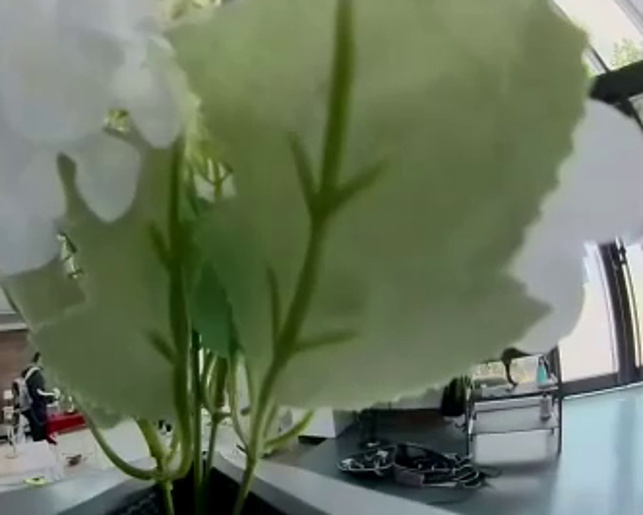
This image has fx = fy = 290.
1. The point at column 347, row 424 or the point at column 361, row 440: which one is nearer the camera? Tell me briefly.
The nearer one is the point at column 361, row 440.
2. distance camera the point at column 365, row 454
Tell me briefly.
Its depth is about 6.4 feet.
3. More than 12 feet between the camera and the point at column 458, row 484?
no
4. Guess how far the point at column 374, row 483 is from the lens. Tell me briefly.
About 5.5 feet.
